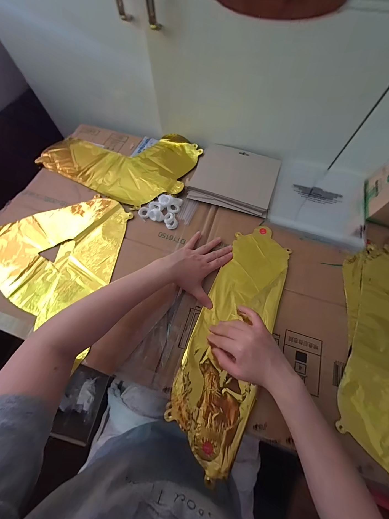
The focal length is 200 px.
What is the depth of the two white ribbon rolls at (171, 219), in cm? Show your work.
Endpoints: (170, 212), (170, 229)
Actual size: about 4.0 cm
Size in pixels = 229 - 212 = 17 px
Distance from the camera = focal length * actual size / size in pixels = 200 * 4.0 / 17 = 47.1 cm
